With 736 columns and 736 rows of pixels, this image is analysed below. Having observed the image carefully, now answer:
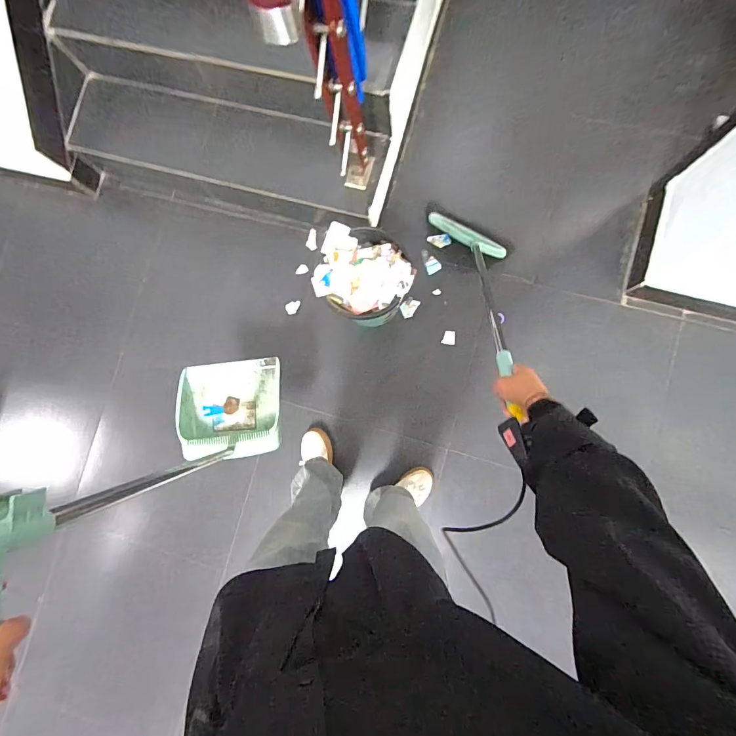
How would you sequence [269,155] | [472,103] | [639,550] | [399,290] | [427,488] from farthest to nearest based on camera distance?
1. [472,103]
2. [269,155]
3. [427,488]
4. [399,290]
5. [639,550]

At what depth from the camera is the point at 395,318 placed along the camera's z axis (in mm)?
1341

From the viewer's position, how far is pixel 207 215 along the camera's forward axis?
4.957 ft

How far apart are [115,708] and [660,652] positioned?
1.888 metres

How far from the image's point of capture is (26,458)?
5.105 feet

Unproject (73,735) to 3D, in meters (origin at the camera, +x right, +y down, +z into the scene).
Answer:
(-1.017, 1.271, 1.363)

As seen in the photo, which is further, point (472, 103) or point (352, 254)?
point (472, 103)

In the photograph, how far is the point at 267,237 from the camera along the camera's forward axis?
4.759 feet

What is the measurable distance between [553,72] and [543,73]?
0.117 feet

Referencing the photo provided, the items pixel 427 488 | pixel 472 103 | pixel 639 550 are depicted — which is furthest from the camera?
pixel 472 103

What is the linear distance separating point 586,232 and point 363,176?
0.761 m

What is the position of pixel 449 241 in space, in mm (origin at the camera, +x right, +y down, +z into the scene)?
(279, -433, 1346)

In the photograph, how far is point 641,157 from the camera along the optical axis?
59.85 inches

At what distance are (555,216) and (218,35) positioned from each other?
1.226 m

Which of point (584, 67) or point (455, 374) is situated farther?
point (584, 67)

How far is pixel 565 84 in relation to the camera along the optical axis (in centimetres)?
155.9

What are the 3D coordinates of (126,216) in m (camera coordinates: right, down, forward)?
(-0.932, -0.583, 1.521)

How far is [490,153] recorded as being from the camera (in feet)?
5.012

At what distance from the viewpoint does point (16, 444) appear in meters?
1.535

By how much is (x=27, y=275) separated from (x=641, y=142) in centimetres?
246.2

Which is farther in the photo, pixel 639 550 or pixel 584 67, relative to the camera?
pixel 584 67

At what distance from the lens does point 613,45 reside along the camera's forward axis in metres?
1.471

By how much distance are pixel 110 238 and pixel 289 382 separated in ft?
3.234
